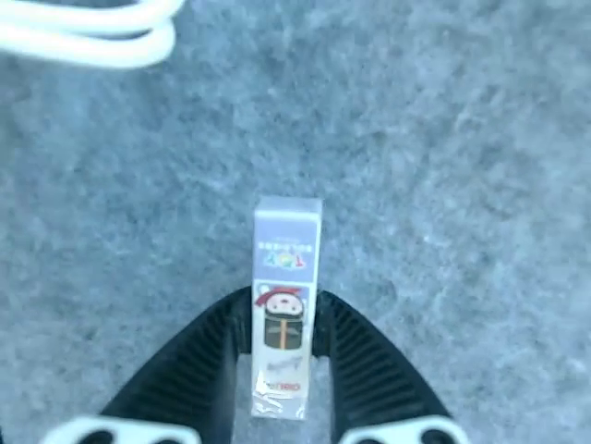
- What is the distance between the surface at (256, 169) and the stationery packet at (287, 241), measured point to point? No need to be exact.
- roughly 4 centimetres
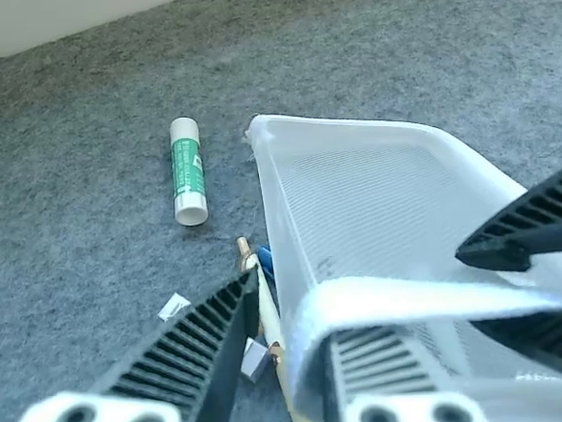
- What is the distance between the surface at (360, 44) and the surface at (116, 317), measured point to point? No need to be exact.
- roughly 28 centimetres
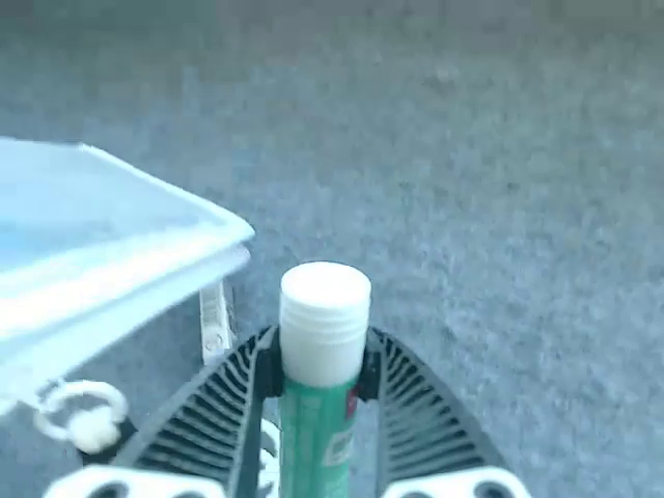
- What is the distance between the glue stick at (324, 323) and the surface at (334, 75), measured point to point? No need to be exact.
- roughly 33 centimetres
